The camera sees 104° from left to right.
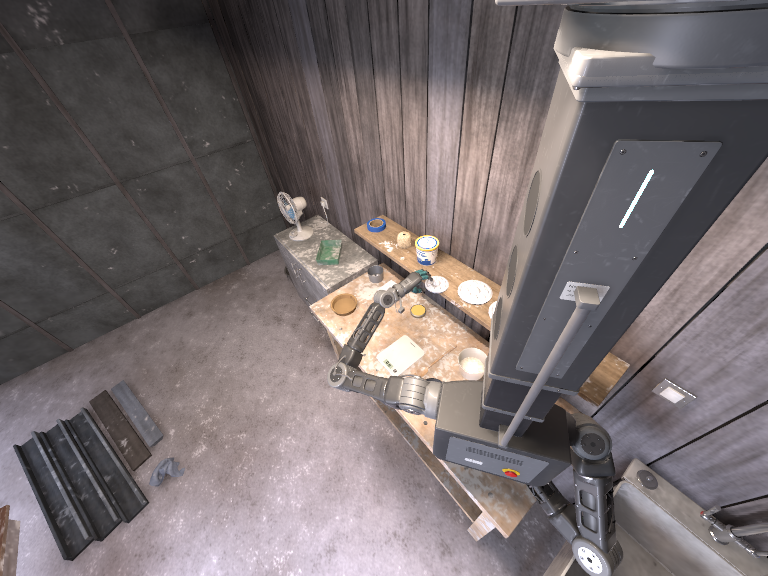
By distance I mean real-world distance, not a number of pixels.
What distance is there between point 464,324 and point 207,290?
119.60 inches

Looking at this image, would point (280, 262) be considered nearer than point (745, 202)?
No

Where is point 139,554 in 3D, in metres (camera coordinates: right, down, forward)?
(-1.490, 1.624, 1.839)

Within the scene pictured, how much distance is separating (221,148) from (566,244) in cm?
339.3

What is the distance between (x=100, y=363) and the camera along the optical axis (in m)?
2.873

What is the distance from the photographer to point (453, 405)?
847 millimetres

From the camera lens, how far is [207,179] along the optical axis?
9.752 feet

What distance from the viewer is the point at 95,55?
2.136m

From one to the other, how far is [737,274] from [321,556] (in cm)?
226.1

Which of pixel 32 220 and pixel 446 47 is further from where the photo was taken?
pixel 32 220

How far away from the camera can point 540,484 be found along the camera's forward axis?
884 millimetres

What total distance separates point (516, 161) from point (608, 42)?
0.872 m

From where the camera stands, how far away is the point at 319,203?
2.628 m

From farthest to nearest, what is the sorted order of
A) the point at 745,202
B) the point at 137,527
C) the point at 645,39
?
the point at 137,527 → the point at 745,202 → the point at 645,39

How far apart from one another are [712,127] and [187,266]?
3881mm

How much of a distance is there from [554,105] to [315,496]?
7.709 ft

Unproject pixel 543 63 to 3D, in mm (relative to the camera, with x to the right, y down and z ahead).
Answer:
(432, -608, 817)

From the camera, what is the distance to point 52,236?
2.482 m

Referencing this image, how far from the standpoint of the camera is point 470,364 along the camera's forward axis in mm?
1546

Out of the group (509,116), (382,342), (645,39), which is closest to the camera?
(645,39)

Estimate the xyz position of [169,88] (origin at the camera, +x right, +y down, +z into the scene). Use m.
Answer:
(-1.751, -1.629, 2.463)

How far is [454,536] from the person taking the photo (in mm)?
1771
